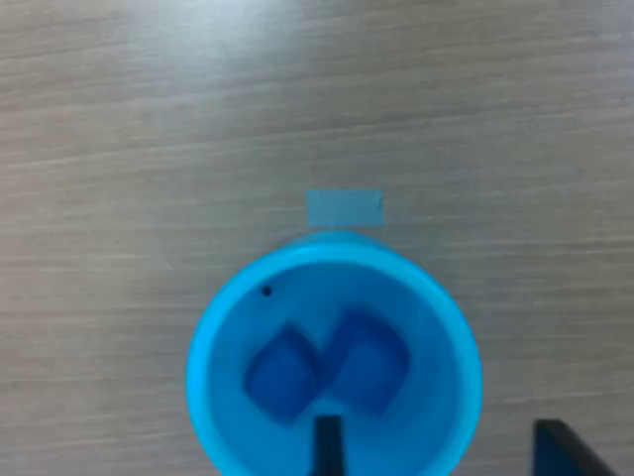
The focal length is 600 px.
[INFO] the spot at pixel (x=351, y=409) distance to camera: 0.26 m.
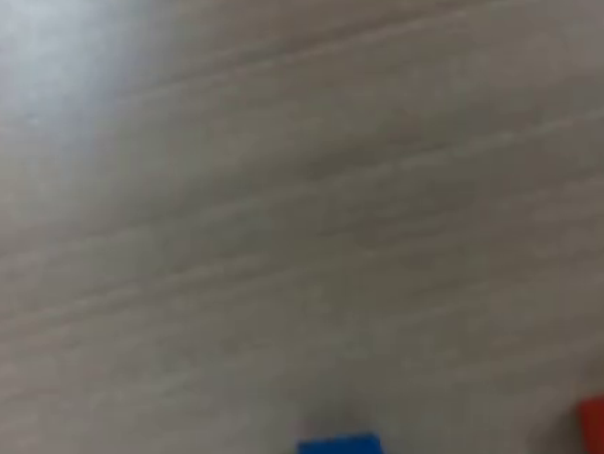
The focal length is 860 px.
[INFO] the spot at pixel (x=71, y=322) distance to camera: 0.26 m.
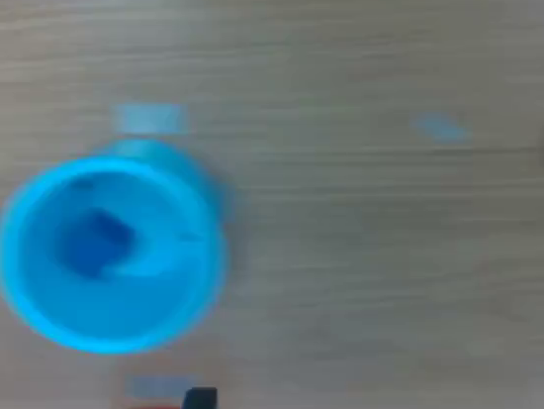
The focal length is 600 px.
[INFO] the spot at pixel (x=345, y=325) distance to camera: 0.38 m.
